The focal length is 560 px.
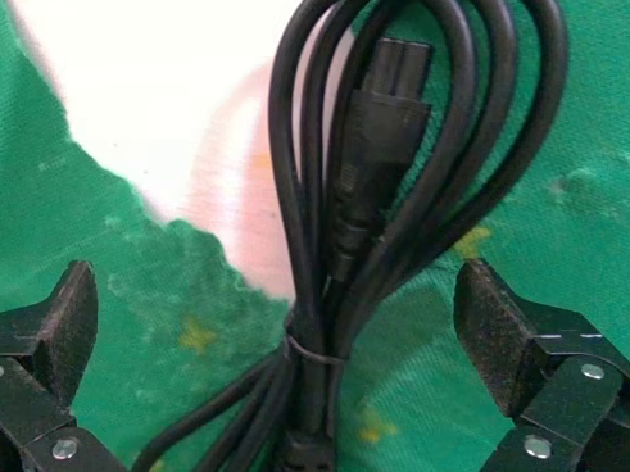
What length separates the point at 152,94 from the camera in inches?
6.50

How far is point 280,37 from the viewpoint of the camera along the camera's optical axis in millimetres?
157

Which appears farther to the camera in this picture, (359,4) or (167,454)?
(167,454)

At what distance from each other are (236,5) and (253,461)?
5.33 inches

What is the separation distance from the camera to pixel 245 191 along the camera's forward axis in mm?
169

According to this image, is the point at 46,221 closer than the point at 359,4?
No

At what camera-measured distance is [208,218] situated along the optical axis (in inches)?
6.78

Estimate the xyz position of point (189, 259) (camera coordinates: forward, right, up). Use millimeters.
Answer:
(176, -41, -8)

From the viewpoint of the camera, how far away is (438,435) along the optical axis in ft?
0.588

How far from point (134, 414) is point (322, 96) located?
13.0 cm

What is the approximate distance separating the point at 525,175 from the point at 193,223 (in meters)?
0.096

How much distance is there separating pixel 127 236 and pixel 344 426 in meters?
0.093

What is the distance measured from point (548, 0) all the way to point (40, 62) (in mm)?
142

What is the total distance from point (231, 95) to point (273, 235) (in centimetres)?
4.3

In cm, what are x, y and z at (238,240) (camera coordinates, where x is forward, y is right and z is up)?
(17.3, -2.4, -0.1)

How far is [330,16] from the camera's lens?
0.467 feet

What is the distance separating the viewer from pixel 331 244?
0.493 ft

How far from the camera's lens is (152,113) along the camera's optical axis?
0.546 feet

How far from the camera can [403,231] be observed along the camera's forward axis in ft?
0.464

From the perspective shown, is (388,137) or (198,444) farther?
(198,444)

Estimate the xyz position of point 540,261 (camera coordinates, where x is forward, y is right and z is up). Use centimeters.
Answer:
(16.4, 6.2, -0.7)
